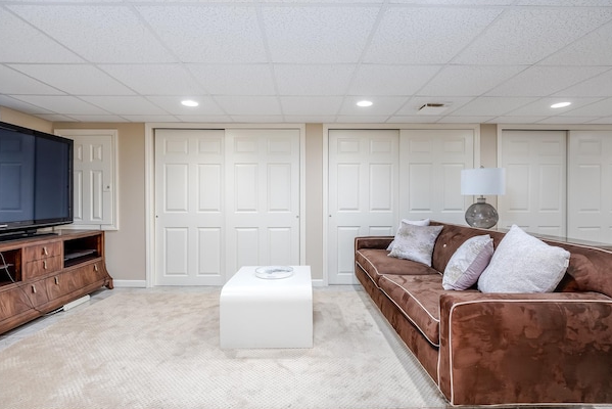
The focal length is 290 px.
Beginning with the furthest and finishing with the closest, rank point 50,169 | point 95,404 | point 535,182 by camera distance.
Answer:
point 535,182 > point 50,169 > point 95,404

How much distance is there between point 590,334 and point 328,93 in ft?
7.93

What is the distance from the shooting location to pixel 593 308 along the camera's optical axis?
1.31m

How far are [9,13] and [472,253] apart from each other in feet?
10.00

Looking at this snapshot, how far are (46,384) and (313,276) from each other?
2.68 meters

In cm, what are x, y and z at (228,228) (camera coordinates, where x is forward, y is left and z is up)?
(394, 103, -32)

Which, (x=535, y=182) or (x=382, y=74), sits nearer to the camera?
(x=382, y=74)

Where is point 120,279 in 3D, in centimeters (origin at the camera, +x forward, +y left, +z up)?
(391, 242, -98)

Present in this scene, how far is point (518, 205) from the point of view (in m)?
3.92

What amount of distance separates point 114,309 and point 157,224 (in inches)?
46.7

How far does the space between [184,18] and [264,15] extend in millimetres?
437

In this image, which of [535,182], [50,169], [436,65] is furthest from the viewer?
[535,182]

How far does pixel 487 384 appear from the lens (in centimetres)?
130

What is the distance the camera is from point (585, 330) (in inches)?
51.2

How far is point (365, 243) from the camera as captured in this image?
366 cm

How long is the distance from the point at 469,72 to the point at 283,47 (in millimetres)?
1445

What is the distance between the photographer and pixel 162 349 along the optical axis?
2.26 m

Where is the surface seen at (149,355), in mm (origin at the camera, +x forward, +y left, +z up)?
(2173, 1136, -1098)

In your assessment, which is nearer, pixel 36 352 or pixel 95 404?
pixel 95 404

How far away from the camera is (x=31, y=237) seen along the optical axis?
9.62 feet

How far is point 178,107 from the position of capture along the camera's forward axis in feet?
10.6

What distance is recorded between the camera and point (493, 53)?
195cm

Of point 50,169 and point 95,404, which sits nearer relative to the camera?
point 95,404
